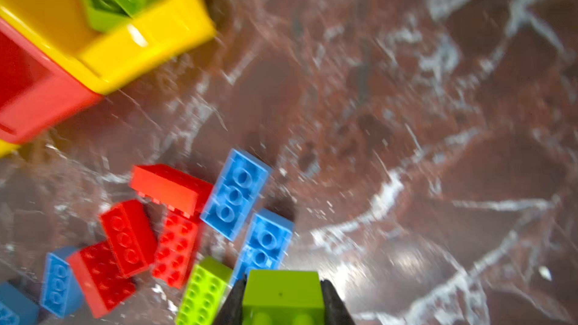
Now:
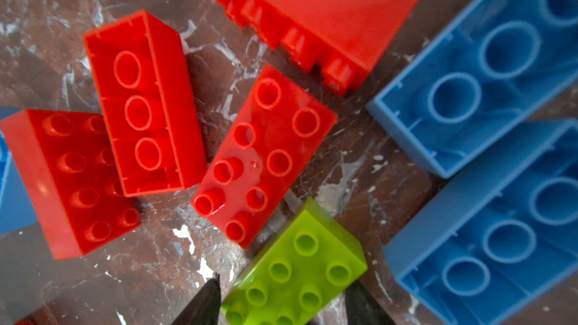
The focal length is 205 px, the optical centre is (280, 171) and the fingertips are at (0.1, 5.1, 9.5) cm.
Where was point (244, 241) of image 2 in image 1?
[175, 283]
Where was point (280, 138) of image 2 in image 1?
[178, 236]
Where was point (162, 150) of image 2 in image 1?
[137, 253]
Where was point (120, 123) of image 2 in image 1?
[117, 245]
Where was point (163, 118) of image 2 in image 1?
[134, 240]
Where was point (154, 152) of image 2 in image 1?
[134, 255]
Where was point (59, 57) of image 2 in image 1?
[87, 216]
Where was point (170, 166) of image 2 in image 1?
[141, 259]
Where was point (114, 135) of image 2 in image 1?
[115, 251]
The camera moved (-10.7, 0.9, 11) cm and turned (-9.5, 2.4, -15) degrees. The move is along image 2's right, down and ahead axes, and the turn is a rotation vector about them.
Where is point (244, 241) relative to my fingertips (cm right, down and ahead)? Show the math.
Same point in image 1: (175, 283)
Lens distortion: small
Without the rotation = (175, 283) rotated by (9.5, -2.4, 15) degrees = (151, 215)
Parallax in x = 151 - 244 = -93 px
Pixels from centre = 151 - 280 = -129 px
Depth = (focal length · move right - pixels from centre · move ahead) / parallax = (205 · (-10.7) - (-129) · 11) / (-93) = (-2193.5 - (-1419)) / (-93) = -774.5 / (-93) = 8.3 cm
Right of the camera ≈ -1.4 cm
Down from the camera ≈ 2.6 cm
From the fingertips = (right, down, depth) - fingertips = (-1.4, 2.6, 8.3) - (0.1, 5.1, 9.5) = (-1.5, -2.5, -1.2) cm
Would the fingertips close on that exact spot? no
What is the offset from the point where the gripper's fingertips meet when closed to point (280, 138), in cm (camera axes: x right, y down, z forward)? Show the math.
Same point in image 1: (178, 236)
Lens distortion: small
Without the rotation = (178, 236) rotated by (9.5, -2.4, 15) degrees = (161, 172)
Parallax in x = 161 - 280 = -119 px
Pixels from centre = 161 - 280 = -119 px
Depth = (focal length · move right - pixels from centre · move ahead) / parallax = (205 · (-10.7) - (-119) · 11) / (-119) = (-2193.5 - (-1309)) / (-119) = -884.5 / (-119) = 7.4 cm
Right of the camera = (x - centre x) · depth / focal length = (280 - 280) · 7.4 / 205 = 0.0 cm
Down from the camera = (y - centre y) · depth / focal length = (138 - 171) · 7.4 / 205 = -1.2 cm
From the fingertips = (right, down, depth) - fingertips = (0.0, -1.2, 7.4) - (0.1, 5.1, 9.5) = (-0.1, -6.3, -2.1) cm
Would the fingertips close on that exact spot? no
